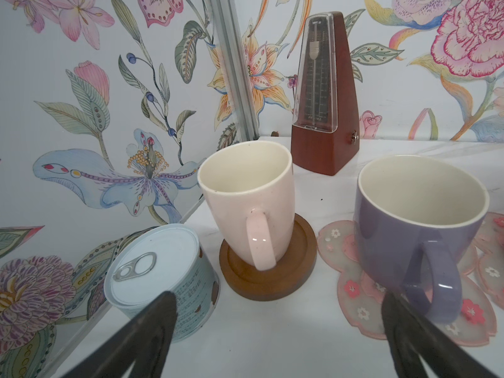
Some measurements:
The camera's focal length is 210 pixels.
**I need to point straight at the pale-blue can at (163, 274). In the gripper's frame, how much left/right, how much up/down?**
Left: 9.1 cm; down: 4.8 cm

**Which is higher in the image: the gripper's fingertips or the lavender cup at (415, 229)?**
The lavender cup at (415, 229)

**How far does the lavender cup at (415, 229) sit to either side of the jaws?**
Right: 9.0 cm

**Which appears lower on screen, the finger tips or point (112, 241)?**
The finger tips

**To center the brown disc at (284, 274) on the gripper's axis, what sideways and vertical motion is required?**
Right: 0.7 cm; down: 8.1 cm

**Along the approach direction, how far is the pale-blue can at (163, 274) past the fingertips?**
Approximately 6.0 cm

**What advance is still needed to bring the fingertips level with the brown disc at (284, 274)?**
Approximately 8.8 cm

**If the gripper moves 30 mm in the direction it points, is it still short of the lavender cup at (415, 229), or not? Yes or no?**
Yes

